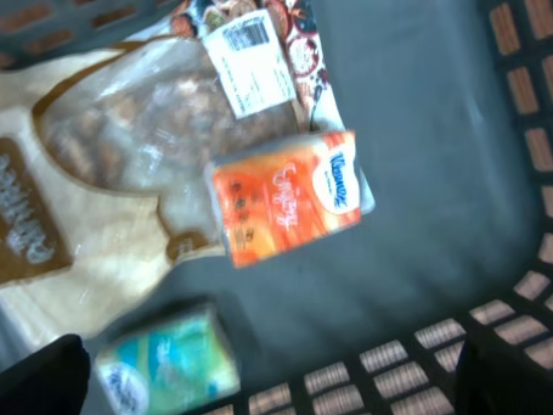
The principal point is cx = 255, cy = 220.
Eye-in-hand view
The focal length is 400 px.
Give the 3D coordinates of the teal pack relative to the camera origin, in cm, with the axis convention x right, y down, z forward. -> [-4.9, 8.4, 22.6]
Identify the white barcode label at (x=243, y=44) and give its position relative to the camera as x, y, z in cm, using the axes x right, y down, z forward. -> [-0.6, -9.2, 20.6]
